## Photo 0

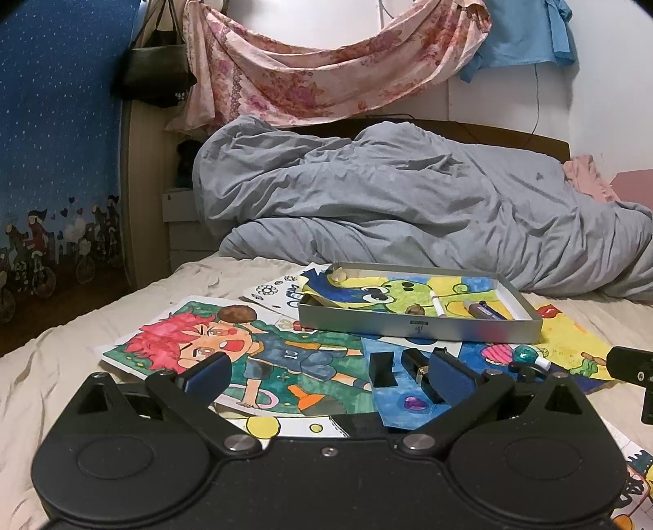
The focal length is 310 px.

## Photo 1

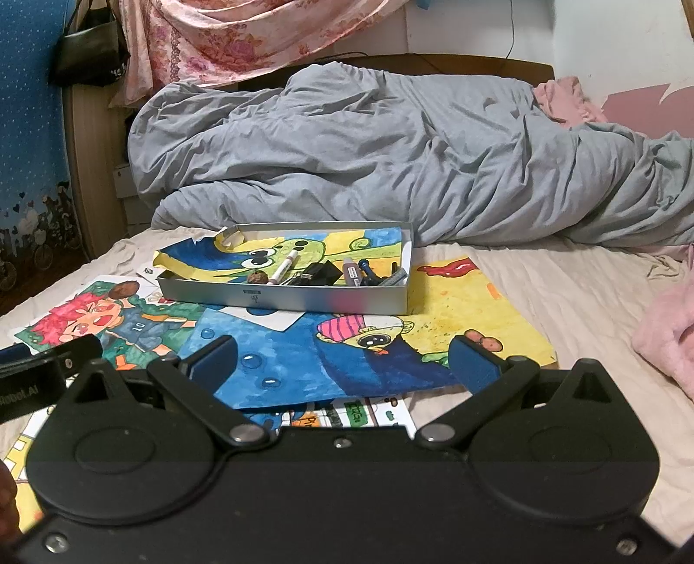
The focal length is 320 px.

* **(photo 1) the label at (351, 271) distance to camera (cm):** 42
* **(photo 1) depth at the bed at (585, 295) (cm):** 33
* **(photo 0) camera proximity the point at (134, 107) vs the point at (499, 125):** point at (134, 107)
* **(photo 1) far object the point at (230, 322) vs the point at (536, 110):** point at (536, 110)
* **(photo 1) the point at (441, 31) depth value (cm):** 110
